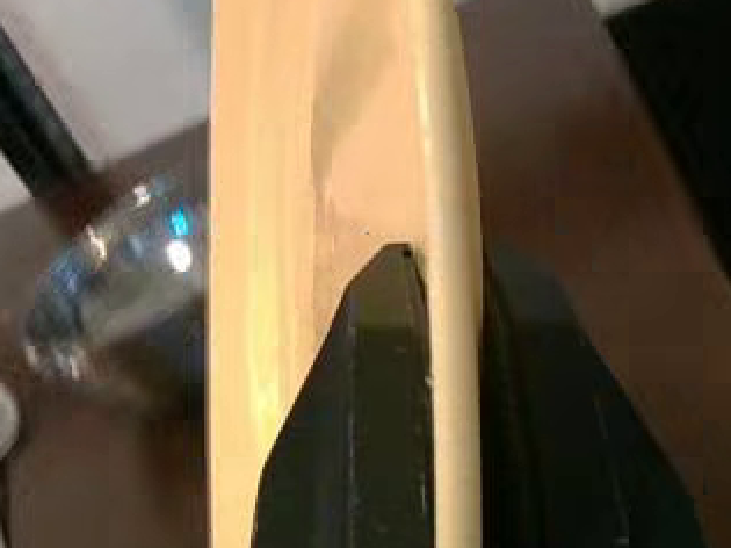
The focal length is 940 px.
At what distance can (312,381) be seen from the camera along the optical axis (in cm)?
8.5

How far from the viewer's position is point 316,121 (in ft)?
0.613

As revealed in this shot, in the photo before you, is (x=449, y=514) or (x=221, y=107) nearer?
(x=449, y=514)

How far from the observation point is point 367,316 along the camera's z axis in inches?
3.45

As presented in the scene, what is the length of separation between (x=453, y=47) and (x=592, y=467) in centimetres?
3.4

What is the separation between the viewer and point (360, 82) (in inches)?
6.18

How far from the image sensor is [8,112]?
0.959 meters

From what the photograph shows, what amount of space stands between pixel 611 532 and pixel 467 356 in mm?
16

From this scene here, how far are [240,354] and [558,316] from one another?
0.150 metres

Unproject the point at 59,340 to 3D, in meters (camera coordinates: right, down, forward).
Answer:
(-0.143, 0.030, 0.439)

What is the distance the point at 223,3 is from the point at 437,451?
0.542 feet

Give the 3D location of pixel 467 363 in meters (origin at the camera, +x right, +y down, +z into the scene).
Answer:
(0.008, 0.007, 0.074)

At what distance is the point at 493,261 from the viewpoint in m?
0.093

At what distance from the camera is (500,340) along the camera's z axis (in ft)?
0.269

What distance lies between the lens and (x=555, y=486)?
2.81 inches

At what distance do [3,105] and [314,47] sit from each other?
0.865m

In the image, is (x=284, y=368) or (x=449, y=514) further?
(x=284, y=368)

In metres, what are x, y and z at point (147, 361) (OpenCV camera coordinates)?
(-0.093, 0.036, 0.402)

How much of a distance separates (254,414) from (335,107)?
3.20 inches

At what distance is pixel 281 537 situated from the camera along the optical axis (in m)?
0.071
